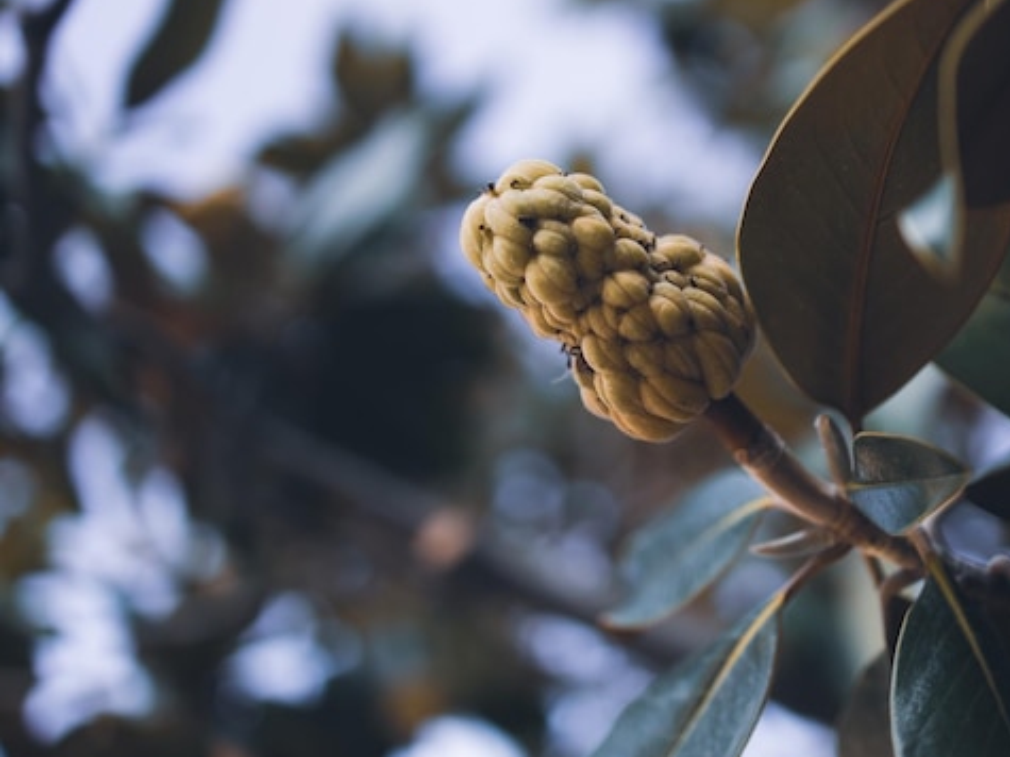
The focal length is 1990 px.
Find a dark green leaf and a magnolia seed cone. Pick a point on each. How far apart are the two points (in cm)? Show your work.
Dark green leaf: at (855, 209), depth ~ 48.8 cm
Magnolia seed cone: at (613, 296), depth ~ 47.6 cm
Difference in the image plane ~ 6.3 cm
Depth difference = 48.8 - 47.6 = 1.2 cm
Distance = sqrt(difference in the image plane**2 + depth difference**2) = sqrt(6.3**2 + 1.2**2) = 6.4 cm
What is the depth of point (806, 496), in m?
0.52
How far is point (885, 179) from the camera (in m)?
0.48
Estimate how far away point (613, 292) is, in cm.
47.6
